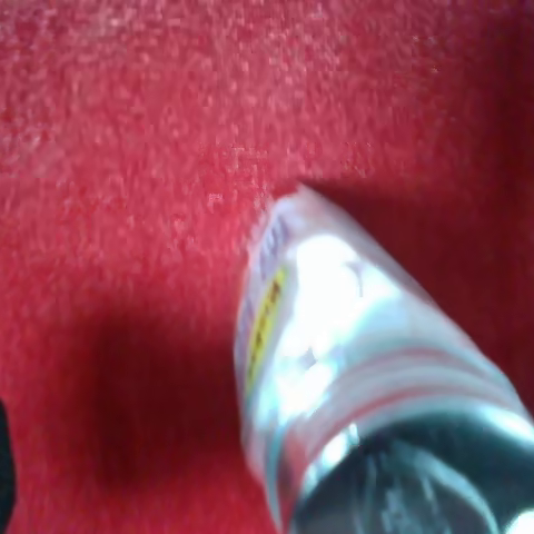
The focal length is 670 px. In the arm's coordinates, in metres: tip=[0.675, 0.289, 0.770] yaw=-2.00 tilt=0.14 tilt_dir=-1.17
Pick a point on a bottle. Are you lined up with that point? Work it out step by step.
Bottle: at (384, 427)
Going straight down, the gripper lands at: (274, 354)
Gap right in the image ≈ 0.002 m
Gap up in the image ≈ 0.031 m (as if seen from straight overhead; perspective puts the point's pixel below the landing spot)
Image right, in the arm's axes = (cos(yaw), sin(yaw)) = (cos(-2.00), sin(-2.00)) = (-0.416, -0.909)
Image up, in the arm's axes = (-sin(yaw), cos(yaw)) = (0.909, -0.416)
Move = gap right × image right + gap up × image up = 0.002 × (-0.416, -0.909) + 0.031 × (0.909, -0.416) = (0.027, -0.015) m
New position = tip + move = (0.675, 0.289) + (0.027, -0.015) = (0.702, 0.274) m
Distance to move = √(0.027² + (-0.015)²) = 0.031 m
Lined up (within 0.02 m)? 0.031 ≥ 0.02, so no
